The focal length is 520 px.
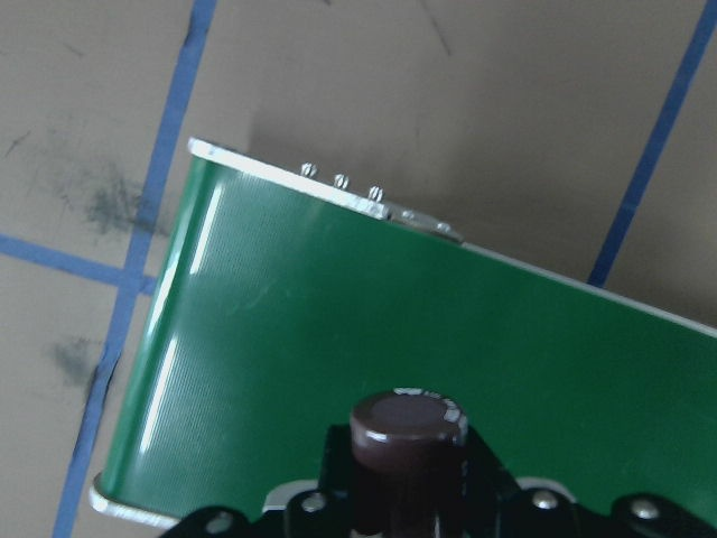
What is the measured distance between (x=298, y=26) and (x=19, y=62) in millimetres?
136

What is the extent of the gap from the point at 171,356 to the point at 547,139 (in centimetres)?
21.2

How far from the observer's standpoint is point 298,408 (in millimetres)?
219

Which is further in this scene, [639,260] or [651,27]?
[639,260]

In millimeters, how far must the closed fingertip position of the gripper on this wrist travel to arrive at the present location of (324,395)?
65

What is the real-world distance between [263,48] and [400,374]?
170 mm

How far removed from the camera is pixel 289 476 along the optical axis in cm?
22.4

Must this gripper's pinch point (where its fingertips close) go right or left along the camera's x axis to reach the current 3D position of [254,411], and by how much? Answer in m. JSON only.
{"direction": "left", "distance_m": 0.058}

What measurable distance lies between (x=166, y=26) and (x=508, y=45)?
169 mm

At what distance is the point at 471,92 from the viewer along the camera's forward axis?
0.265 meters

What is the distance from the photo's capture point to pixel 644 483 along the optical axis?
0.777ft

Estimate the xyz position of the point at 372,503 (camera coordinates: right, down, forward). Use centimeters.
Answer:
(0.2, 6.3, 13.7)

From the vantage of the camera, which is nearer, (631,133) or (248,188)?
(248,188)

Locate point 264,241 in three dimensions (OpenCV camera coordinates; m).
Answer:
(-0.039, -0.010, 0.204)

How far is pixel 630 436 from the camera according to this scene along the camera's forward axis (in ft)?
0.760

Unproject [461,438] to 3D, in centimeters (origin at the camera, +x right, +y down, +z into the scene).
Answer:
(2.6, 4.5, 13.6)

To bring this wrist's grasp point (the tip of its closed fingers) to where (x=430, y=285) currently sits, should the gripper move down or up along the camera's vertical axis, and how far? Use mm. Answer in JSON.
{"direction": "up", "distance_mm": 51}

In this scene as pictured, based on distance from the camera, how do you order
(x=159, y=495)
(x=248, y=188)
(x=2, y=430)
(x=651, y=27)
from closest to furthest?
1. (x=248, y=188)
2. (x=159, y=495)
3. (x=651, y=27)
4. (x=2, y=430)

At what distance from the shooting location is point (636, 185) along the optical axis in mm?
280

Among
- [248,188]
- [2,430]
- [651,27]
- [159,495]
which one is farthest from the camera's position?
[2,430]

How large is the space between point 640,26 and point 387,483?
25.8cm

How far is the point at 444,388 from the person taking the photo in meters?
0.221

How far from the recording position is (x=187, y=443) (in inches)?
8.60

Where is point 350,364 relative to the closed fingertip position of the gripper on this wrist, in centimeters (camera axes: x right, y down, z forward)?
(-1.7, -1.8, 5.7)

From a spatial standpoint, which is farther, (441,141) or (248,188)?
(441,141)

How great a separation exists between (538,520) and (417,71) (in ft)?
0.712

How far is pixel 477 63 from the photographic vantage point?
0.262 metres
